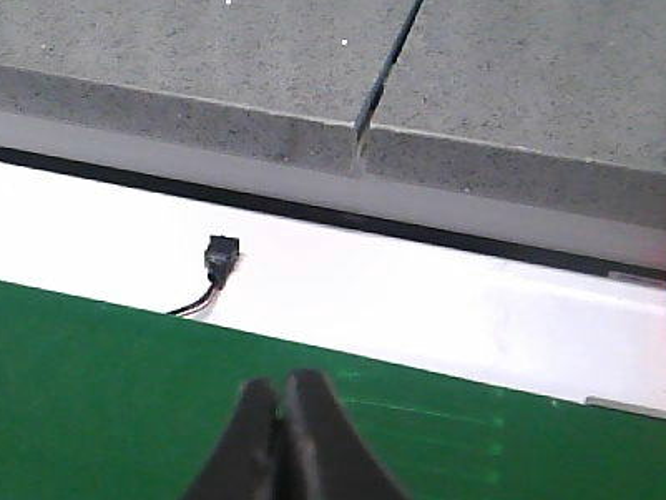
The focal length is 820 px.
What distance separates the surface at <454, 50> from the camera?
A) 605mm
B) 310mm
A

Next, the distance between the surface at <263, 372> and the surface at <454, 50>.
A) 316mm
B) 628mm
A

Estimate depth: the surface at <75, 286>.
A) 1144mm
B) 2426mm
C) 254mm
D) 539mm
D

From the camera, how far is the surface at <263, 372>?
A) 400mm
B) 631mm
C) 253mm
A

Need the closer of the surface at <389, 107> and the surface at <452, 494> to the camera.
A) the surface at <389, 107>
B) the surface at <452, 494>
B

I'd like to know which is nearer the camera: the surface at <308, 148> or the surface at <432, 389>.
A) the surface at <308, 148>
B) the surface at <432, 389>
B

